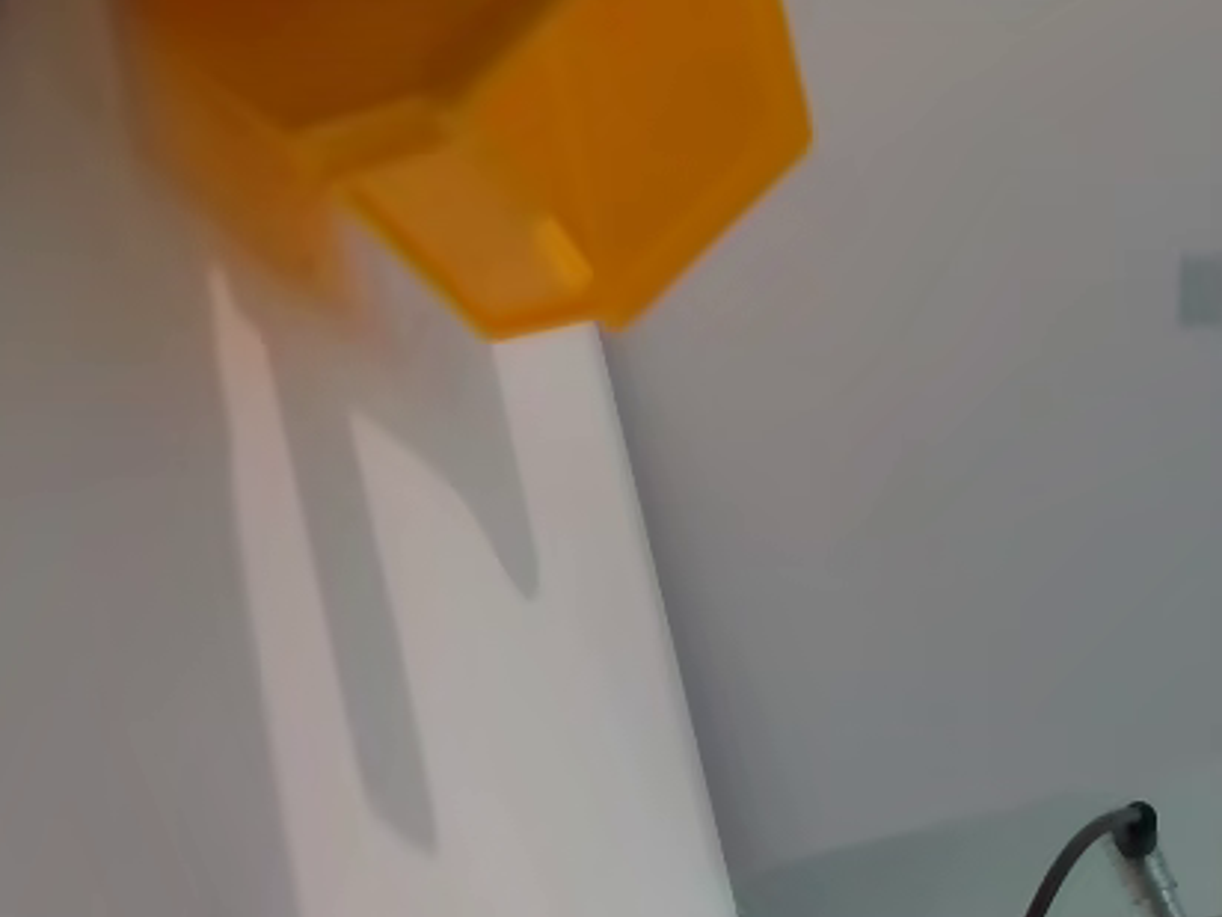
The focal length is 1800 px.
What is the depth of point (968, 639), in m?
0.798
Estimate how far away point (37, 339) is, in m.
0.287
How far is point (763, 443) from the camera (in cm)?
80.5
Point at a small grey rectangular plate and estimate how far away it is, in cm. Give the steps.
Position in the image: (1202, 289)
Edges: (1204, 253), (1204, 327)
Span in pixels = 327 - 253 = 74 px
Real span ≈ 3.2 cm
Depth = focal length × real span / span in pixels = 1800 × 3.2 / 74 = 77.8 cm
